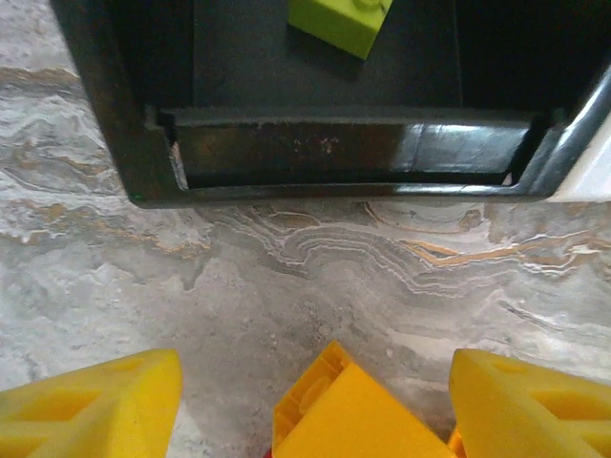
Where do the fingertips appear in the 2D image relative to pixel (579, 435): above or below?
In the 2D image, the fingertips are above pixel (579, 435).
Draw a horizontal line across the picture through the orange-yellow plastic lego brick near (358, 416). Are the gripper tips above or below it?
In the picture, the gripper tips are above the orange-yellow plastic lego brick near (358, 416).
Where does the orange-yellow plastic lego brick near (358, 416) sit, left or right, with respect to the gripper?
Right, judging by the image.
